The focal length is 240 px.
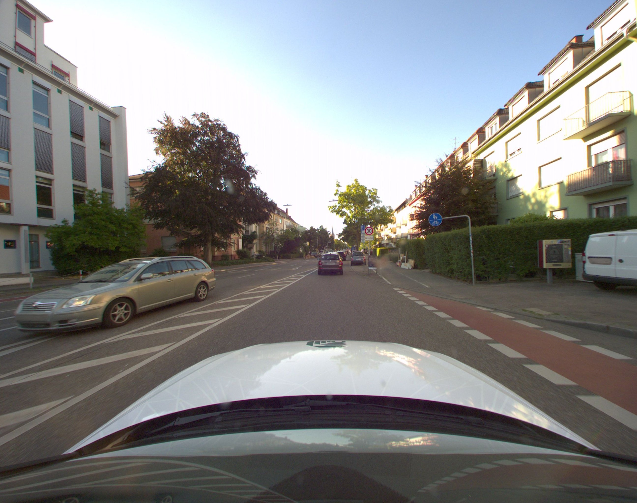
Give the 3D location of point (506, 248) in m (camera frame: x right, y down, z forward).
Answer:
(7.64, -0.08, 9.93)

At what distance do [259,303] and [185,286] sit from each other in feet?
7.32

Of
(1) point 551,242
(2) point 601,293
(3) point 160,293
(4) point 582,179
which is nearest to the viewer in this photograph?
(3) point 160,293

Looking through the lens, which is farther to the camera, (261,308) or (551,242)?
(551,242)

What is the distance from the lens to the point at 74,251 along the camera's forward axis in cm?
1725

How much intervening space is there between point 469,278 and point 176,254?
3146 cm

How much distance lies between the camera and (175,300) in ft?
22.3

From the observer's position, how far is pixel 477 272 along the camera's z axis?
402 inches

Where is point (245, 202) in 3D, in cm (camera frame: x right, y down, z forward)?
(-839, -511, 2585)

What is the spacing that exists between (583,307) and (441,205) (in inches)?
639

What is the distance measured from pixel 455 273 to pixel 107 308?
1336 cm

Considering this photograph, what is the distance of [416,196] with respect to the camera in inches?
940

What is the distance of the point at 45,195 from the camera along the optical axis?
2240 cm

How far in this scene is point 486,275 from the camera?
402 inches

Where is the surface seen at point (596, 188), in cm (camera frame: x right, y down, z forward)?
(1281, -285, 1115)

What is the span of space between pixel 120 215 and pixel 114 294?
60.8 ft

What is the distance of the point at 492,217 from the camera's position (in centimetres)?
2060

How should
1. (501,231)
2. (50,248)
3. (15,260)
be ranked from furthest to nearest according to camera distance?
(50,248) → (15,260) → (501,231)

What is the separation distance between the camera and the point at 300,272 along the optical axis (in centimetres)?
1833

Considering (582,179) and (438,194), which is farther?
(438,194)

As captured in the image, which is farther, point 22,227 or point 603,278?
point 22,227

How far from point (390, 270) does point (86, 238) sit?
2196 centimetres

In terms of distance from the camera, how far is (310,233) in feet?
204
